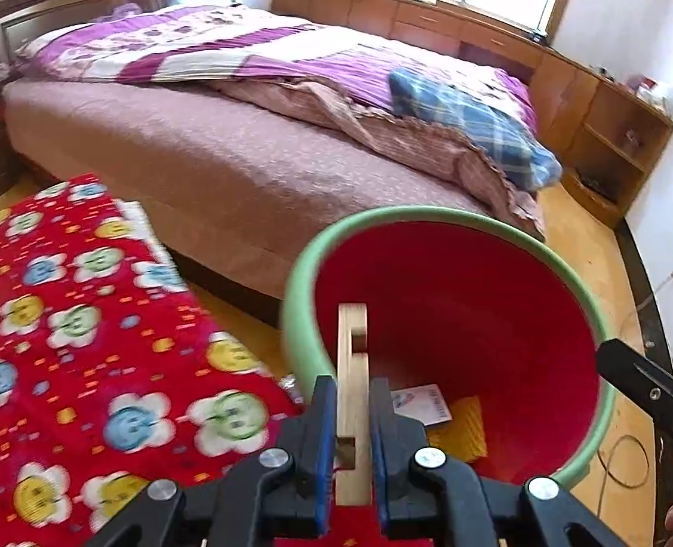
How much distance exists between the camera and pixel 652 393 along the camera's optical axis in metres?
0.100

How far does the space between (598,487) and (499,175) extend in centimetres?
84.8

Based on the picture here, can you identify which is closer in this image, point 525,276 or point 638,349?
point 525,276

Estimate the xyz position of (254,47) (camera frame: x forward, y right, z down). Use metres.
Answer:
(1.098, -0.299, -0.800)

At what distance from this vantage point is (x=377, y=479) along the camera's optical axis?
73 mm

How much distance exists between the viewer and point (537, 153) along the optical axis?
2.071 feet

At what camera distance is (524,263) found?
294 millimetres

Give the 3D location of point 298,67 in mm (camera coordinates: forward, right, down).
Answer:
(725, -90, -459)

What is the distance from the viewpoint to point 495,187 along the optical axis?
0.538 m

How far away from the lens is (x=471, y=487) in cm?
6.3

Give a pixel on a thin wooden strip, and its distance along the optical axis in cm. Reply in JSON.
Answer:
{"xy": [353, 376], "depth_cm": 12.1}

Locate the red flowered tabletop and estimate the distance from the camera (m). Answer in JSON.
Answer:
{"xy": [79, 424], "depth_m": 0.148}

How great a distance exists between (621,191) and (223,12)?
8.663ft

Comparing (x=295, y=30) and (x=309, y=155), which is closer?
(x=309, y=155)

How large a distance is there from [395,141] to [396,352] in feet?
1.250

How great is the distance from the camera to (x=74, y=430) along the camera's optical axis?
0.144 m

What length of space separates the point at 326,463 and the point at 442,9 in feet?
9.679

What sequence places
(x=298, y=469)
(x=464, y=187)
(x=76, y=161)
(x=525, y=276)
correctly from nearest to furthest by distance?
(x=298, y=469)
(x=525, y=276)
(x=464, y=187)
(x=76, y=161)

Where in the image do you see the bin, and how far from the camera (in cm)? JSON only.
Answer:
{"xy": [301, 279], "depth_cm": 21.0}

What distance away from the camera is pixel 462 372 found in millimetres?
380
